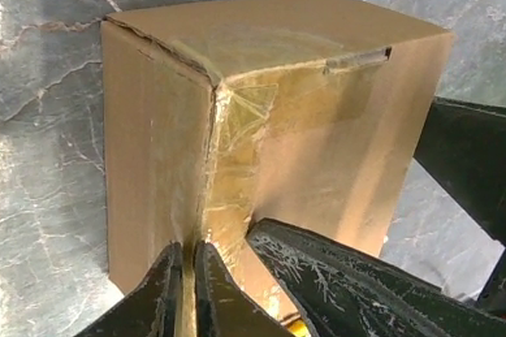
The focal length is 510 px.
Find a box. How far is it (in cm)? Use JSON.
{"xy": [280, 107], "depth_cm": 13.6}
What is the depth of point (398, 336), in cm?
13.2
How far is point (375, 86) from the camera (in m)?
0.158
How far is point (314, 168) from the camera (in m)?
0.162
